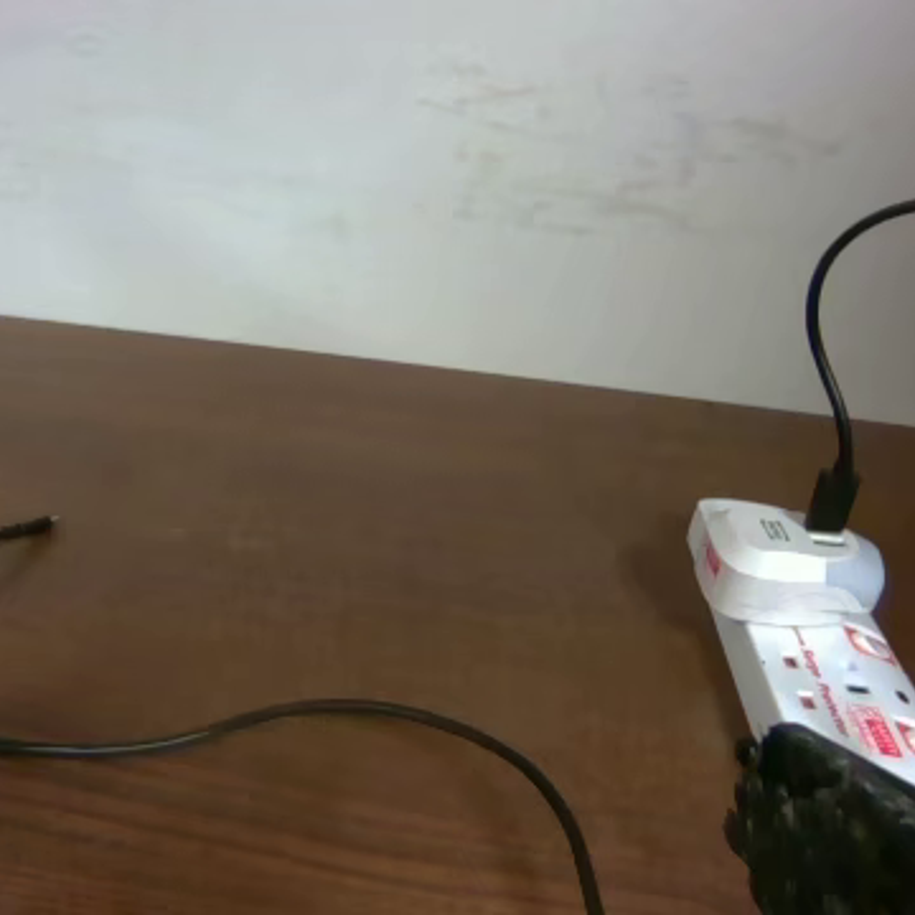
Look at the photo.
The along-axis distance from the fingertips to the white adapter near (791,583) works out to 214mm.
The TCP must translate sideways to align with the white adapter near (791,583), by 174mm right.
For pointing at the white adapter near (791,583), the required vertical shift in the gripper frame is down.
